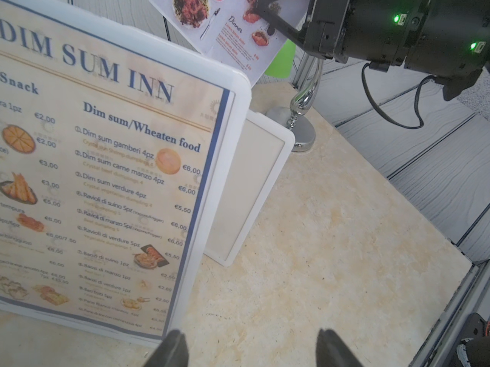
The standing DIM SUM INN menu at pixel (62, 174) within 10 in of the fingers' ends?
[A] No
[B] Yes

[B] Yes

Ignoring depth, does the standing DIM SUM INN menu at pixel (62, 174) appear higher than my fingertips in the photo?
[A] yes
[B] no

[A] yes

